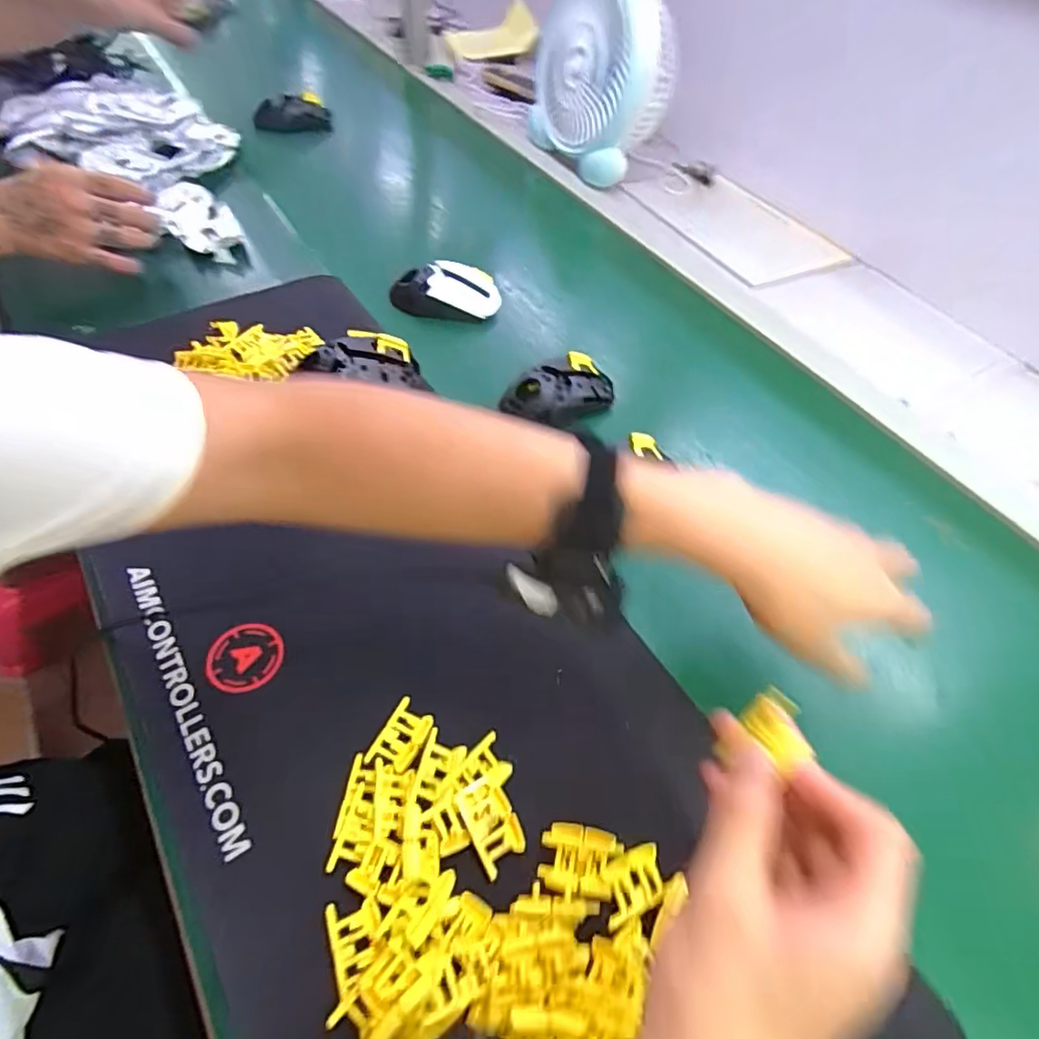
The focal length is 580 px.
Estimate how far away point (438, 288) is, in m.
0.63
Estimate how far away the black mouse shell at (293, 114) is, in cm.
91.4
